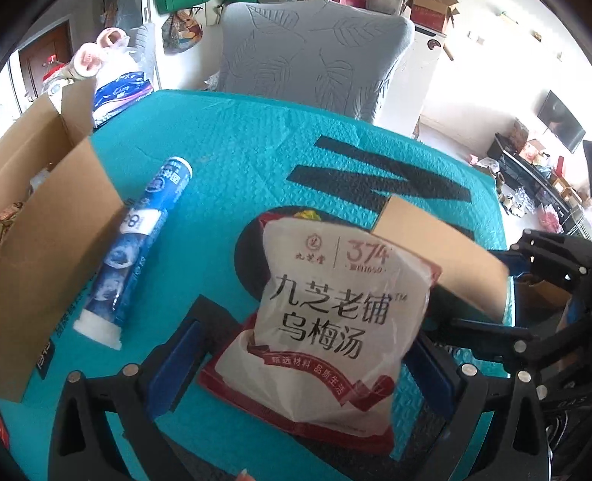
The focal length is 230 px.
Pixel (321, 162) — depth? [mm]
206 millimetres
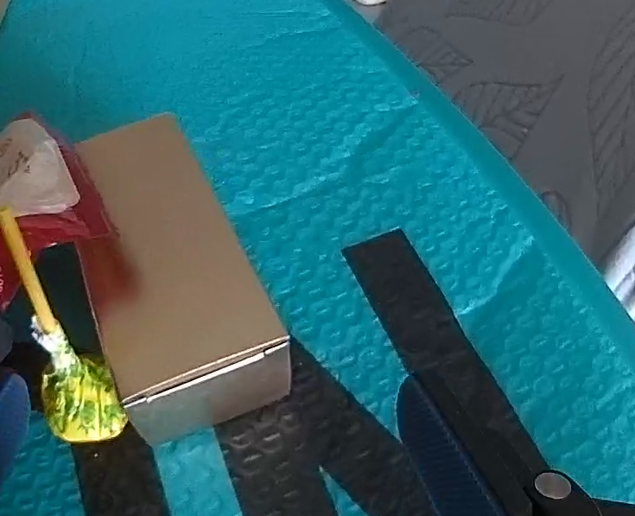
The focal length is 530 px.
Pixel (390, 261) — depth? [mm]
187 millimetres
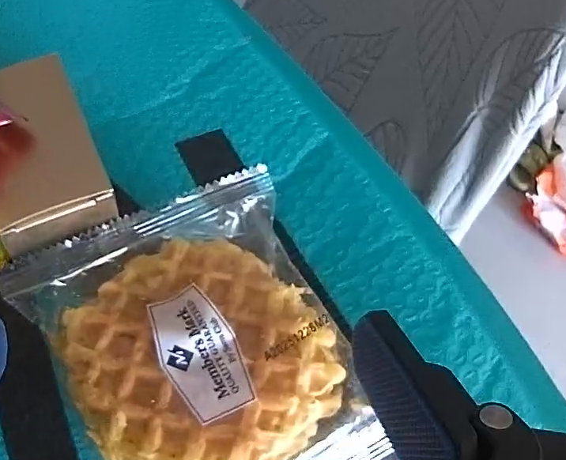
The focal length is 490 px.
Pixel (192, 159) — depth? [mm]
221 millimetres
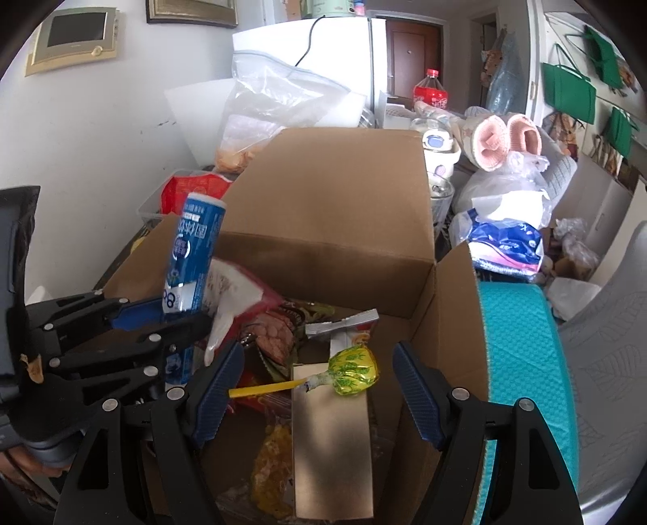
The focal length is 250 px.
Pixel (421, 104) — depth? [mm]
367 millimetres
